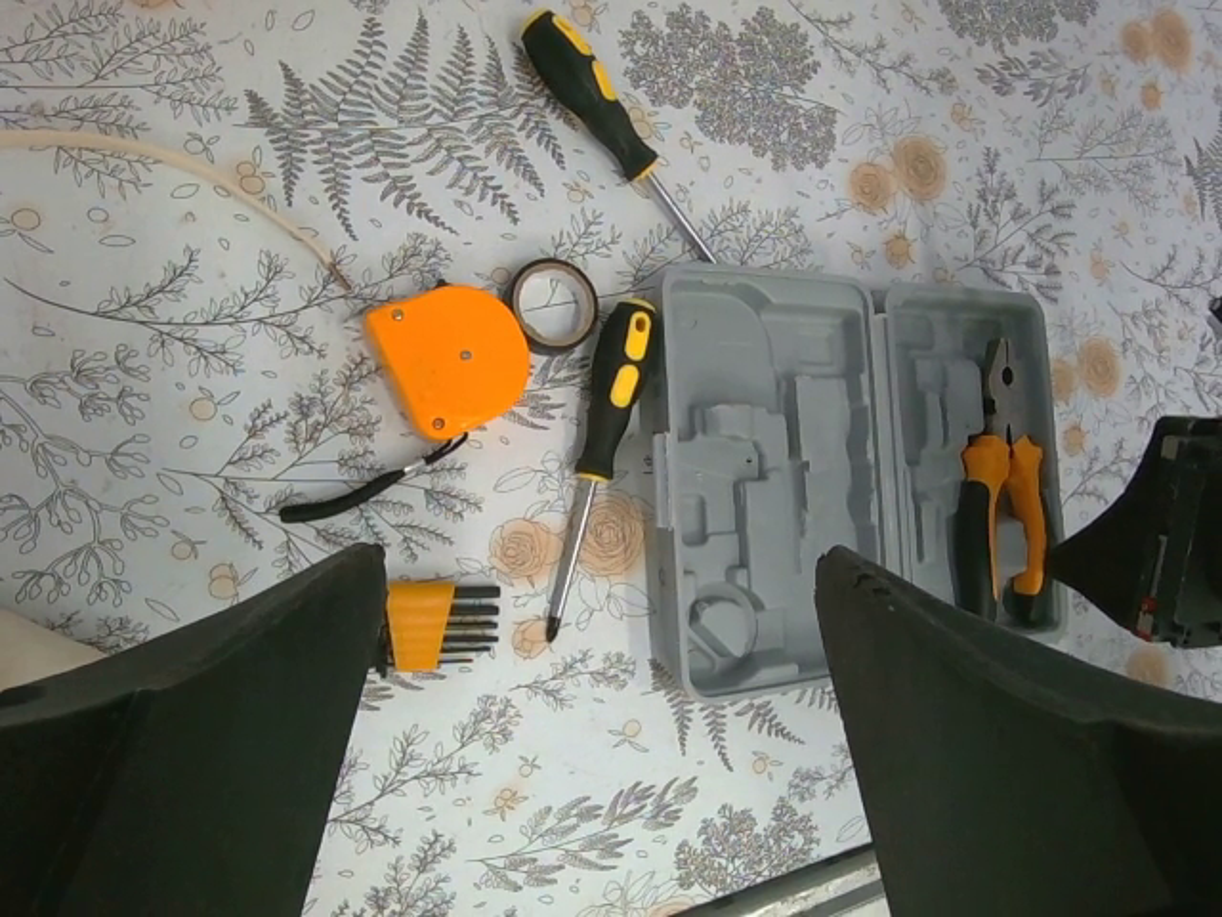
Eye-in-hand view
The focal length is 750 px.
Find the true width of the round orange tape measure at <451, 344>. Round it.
6 centimeters
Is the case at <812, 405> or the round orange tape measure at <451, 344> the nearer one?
The round orange tape measure
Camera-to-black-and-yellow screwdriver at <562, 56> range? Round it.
33 centimeters
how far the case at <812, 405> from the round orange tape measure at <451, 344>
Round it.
18 centimeters
